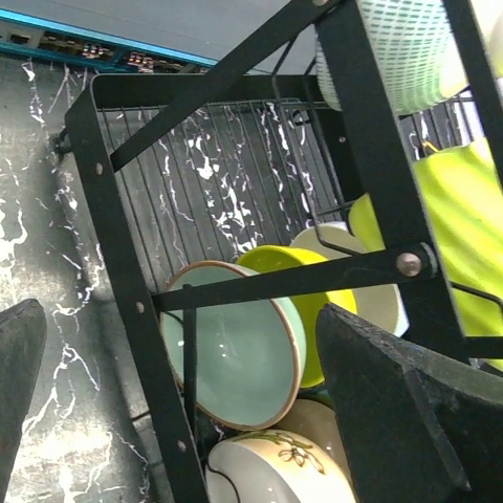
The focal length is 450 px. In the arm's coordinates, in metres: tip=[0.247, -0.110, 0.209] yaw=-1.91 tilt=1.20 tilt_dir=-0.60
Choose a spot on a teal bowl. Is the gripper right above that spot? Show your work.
Teal bowl: pixel (252, 334)
Spot straight below the gripper: (23, 339)
Offset right in the picture ≈ 0.145 m
Offset up in the picture ≈ 0.006 m
Picture right, in the arm's axes = (cos(yaw), sin(yaw)) = (cos(-1.91), sin(-1.91)) = (-0.333, -0.943)
Picture up, in the arm's axes = (-sin(yaw), cos(yaw)) = (0.943, -0.333)
Move = offset right · picture right + offset up · picture up = 0.145 · (-0.333, -0.943) + 0.006 · (0.943, -0.333) = (-0.043, -0.139) m
Goal = tip + move = (0.247, -0.110) + (-0.043, -0.139) = (0.204, -0.249) m
Length of the move = √((-0.043)² + (-0.139)²) = 0.145 m
Lined up (within 0.02 m)? 0.145 ≥ 0.02, so no
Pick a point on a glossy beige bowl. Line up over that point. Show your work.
Glossy beige bowl: pixel (270, 466)
Spot straight below the gripper: (23, 339)
Offset right in the picture ≈ 0.137 m
Offset up in the picture ≈ -0.079 m
Picture right, in the arm's axes = (cos(yaw), sin(yaw)) = (cos(-1.91), sin(-1.91)) = (-0.333, -0.943)
Picture up, in the arm's axes = (-sin(yaw), cos(yaw)) = (0.943, -0.333)
Move = offset right · picture right + offset up · picture up = 0.137 · (-0.333, -0.943) + (-0.079) · (0.943, -0.333) = (-0.120, -0.103) m
Goal = tip + move = (0.247, -0.110) + (-0.120, -0.103) = (0.127, -0.213) m
Length of the move = √((-0.120)² + (-0.103)²) = 0.158 m
Lined up before moving (within 0.02 m)? 0.158 ≥ 0.02, so no
